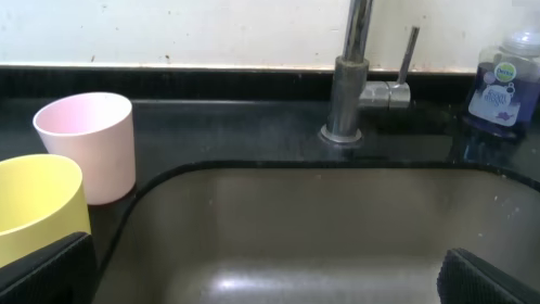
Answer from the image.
Looking from the camera, should the label 'the pink cup at 86,143 is on the left of the faucet at 357,46' be rejected?
No.

As seen from the camera, a string stretched from the faucet at 357,46 to the gripper would run in which direction, right or left?
Left.

Which half of a non-mirrored copy of this photo contains the yellow cup at 14,215, left or right?
Left.

If the arm drove the camera straight at either of the faucet at 357,46 or the yellow cup at 14,215 at the same speed, which would leave more time to stop before impact?
The faucet.

